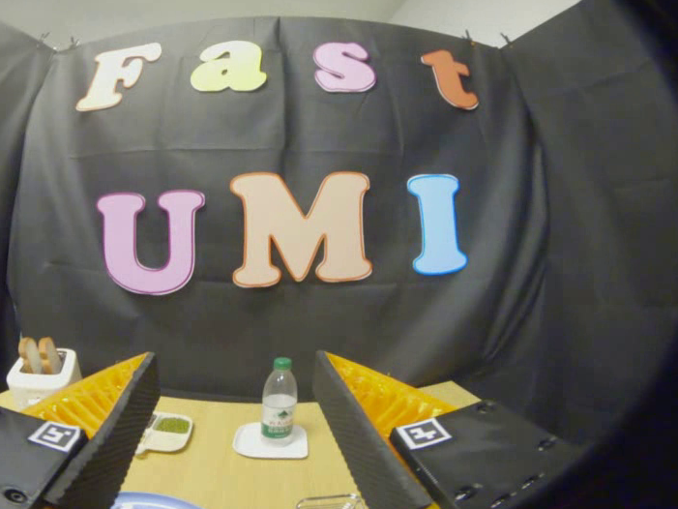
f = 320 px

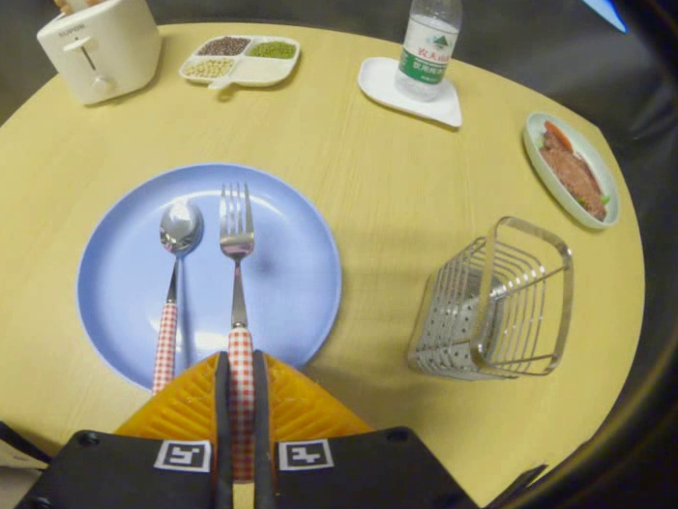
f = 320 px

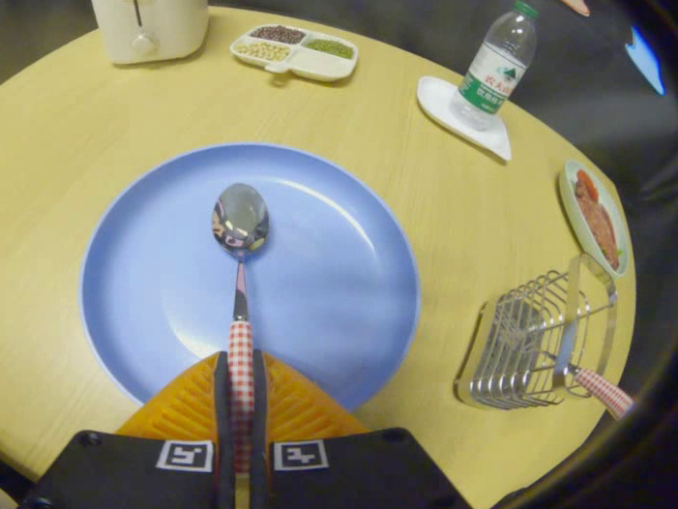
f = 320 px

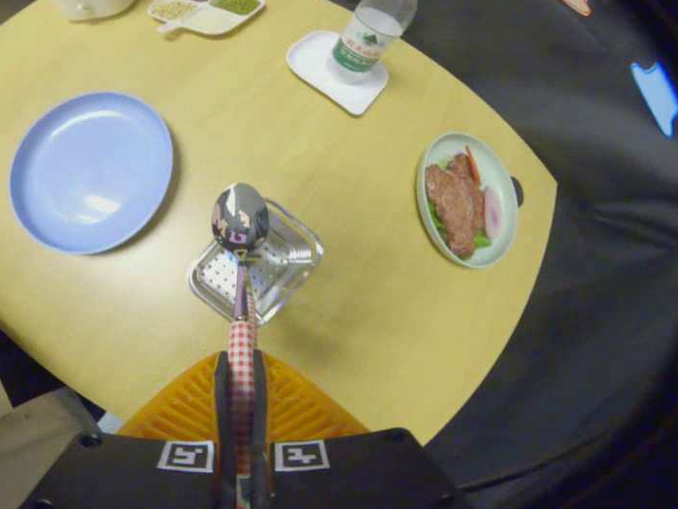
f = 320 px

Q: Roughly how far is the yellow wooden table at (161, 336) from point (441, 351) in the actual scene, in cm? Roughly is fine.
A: 37 centimetres
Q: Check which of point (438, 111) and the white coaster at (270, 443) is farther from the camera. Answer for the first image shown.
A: Point (438, 111)
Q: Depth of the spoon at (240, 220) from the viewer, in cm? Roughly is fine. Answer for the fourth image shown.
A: 19 centimetres
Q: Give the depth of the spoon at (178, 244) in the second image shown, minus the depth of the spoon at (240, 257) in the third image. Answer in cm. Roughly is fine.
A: 4 centimetres
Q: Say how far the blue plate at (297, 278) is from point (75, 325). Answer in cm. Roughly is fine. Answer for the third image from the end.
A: 20 centimetres
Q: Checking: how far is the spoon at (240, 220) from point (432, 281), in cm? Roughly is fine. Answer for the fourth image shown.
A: 30 centimetres
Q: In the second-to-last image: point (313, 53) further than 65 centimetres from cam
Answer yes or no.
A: No
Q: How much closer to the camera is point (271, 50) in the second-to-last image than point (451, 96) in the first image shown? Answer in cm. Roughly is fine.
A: 57 centimetres
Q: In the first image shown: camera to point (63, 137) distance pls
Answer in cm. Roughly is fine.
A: 65 centimetres
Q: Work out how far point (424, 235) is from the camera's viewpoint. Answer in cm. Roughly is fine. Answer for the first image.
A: 85 centimetres
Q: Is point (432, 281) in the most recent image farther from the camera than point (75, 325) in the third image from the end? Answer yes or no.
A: Yes
